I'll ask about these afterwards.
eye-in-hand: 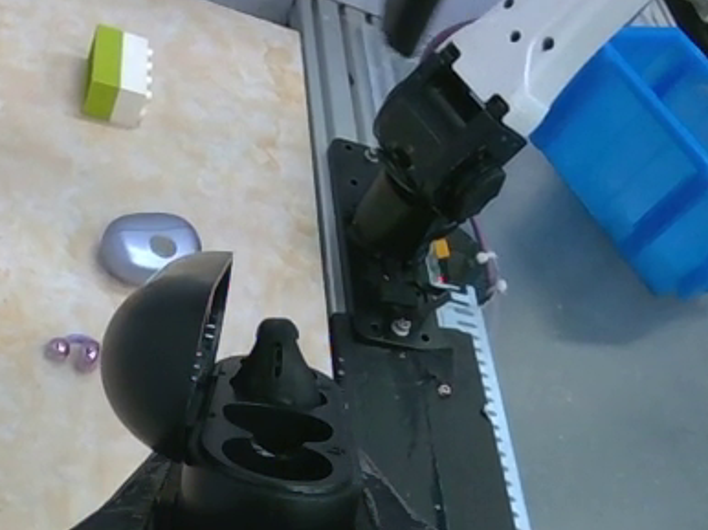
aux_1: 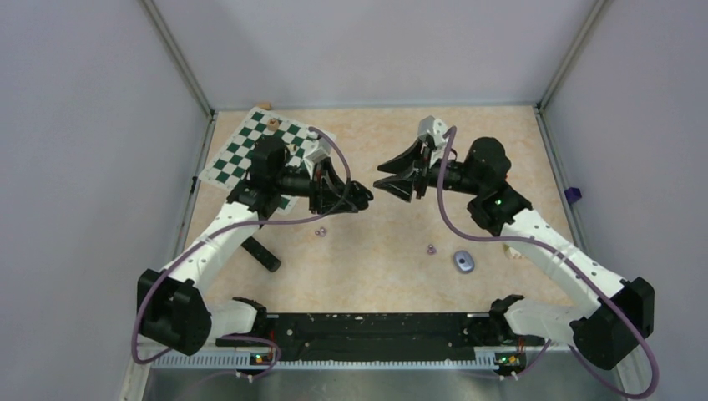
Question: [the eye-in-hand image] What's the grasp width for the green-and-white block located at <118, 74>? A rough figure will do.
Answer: 44 mm

